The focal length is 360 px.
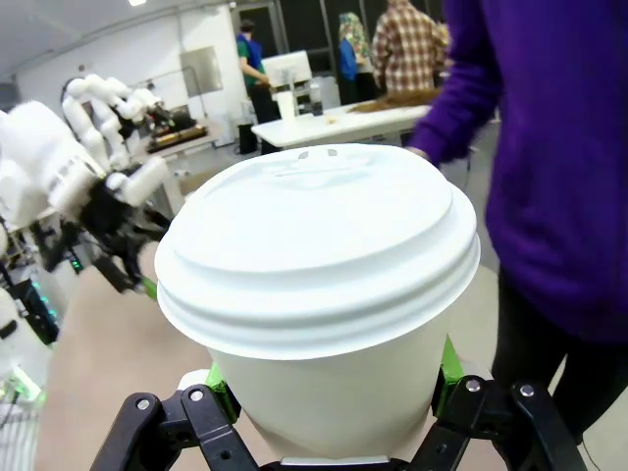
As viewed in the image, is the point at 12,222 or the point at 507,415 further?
the point at 12,222

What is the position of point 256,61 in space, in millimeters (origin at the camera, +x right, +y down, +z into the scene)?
(-665, -2133, 3796)

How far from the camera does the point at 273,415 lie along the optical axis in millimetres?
90

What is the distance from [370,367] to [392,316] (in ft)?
0.05

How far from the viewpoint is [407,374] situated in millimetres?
82

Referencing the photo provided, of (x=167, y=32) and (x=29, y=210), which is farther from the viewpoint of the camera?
(x=167, y=32)

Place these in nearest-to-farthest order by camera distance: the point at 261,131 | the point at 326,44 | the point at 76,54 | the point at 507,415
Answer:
the point at 507,415, the point at 261,131, the point at 76,54, the point at 326,44

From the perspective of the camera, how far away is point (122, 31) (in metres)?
4.41

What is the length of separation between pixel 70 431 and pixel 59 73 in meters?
6.16

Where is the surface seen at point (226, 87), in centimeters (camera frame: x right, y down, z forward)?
(-144.5, -257.9, 544.5)

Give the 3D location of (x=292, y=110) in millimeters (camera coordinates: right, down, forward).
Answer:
(-110, -716, 1839)

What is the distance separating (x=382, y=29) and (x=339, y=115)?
0.86 m

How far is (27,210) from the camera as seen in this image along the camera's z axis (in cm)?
39.0

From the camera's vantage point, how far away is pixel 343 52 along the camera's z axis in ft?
12.74

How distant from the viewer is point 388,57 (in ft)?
7.12

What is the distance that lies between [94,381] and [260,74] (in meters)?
3.96

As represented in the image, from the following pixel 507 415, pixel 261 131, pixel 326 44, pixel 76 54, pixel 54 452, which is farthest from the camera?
pixel 326 44

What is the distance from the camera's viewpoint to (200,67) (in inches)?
203.55

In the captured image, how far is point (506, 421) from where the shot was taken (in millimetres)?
84

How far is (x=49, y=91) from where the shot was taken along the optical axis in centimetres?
427.5

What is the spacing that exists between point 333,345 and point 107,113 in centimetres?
266.1

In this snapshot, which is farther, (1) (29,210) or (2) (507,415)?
(1) (29,210)

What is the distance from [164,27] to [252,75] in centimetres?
246.4
